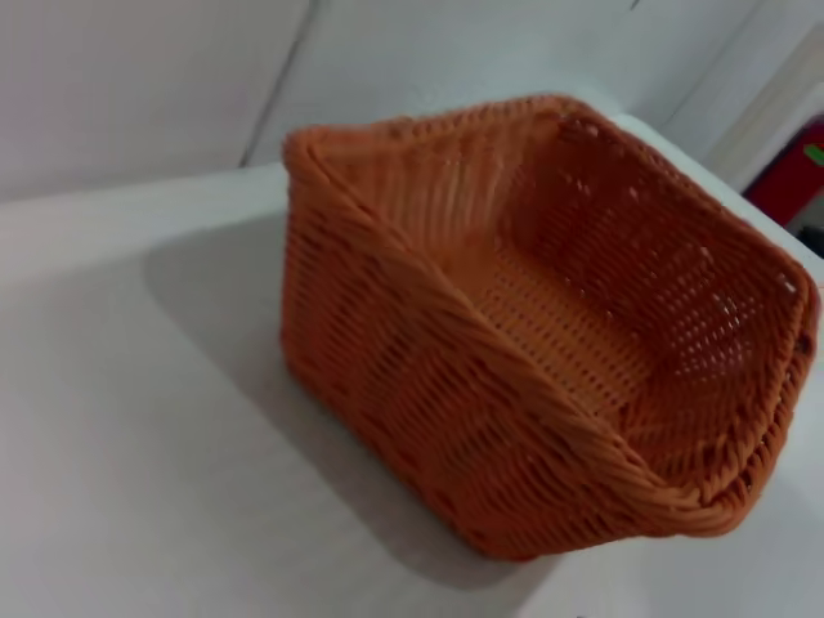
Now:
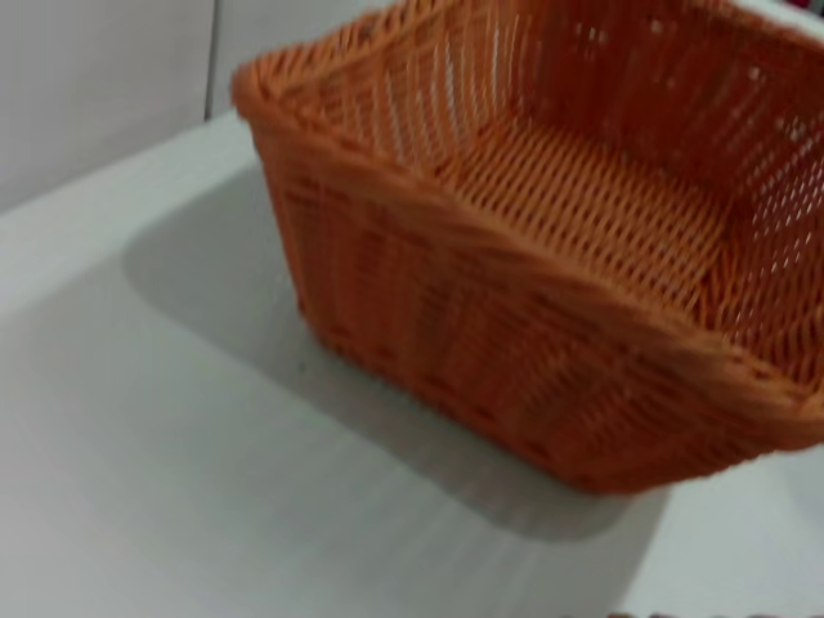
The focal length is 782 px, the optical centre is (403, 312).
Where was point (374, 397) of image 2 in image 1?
[321, 425]
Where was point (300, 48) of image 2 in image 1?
[344, 129]
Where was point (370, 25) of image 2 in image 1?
[401, 128]
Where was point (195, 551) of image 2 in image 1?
[141, 503]
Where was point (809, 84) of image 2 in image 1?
[746, 273]
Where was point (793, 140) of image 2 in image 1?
[724, 316]
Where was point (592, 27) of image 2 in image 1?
[580, 181]
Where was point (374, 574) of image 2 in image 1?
[284, 564]
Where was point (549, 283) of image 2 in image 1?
[488, 350]
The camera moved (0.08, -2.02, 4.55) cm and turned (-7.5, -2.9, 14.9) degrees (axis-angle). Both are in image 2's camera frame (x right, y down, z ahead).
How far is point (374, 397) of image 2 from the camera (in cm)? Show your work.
In image 1: (321, 425)
Lens distortion: small
With the camera's turn undone = (321, 425) rotated by (7.5, 2.9, -14.9) degrees = (379, 335)
Shift in y = 335 - 397 = -62 px
Pixels from centre = 335 - 312 = 23 px
Depth = (focal length * move down - pixels from centre * move ahead) / shift = (782 * (-2.02) - 23 * 4.55) / (-62) = (-1579.64 - 104.65) / (-62) = -1684.29 / (-62) = 27.2 cm
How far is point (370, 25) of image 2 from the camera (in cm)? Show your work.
In image 1: (401, 128)
Lens distortion: small
With the camera's turn undone = (401, 128) rotated by (7.5, 2.9, -14.9) degrees = (378, 19)
Shift in x = 378 - 370 = 8 px, too small to triangulate
Depth ≈ 28.9 cm
